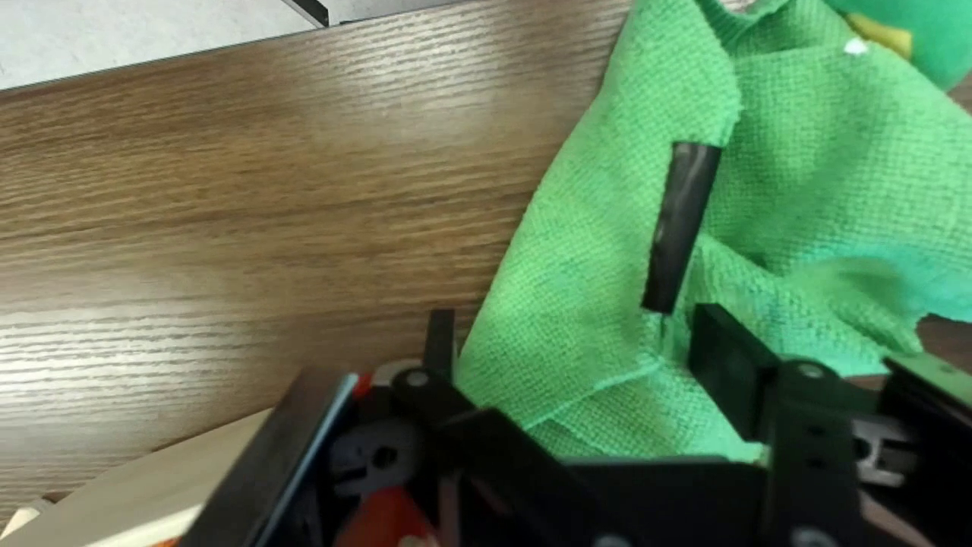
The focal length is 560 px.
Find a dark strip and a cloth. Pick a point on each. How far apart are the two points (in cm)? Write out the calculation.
Dark strip: at (682, 228), depth ~ 17.1 cm
Cloth: at (599, 198), depth ~ 18.1 cm
Gap in the image plane ~ 2.6 cm
Depth gap = 18.1 - 17.1 = 1.0 cm
Total distance = sqrt(gap in the image plane**2 + depth gap**2) = sqrt(2.6**2 + 1.0**2) = 2.8 cm
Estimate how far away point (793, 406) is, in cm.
10.4
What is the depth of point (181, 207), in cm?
24.0
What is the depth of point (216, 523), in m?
0.08
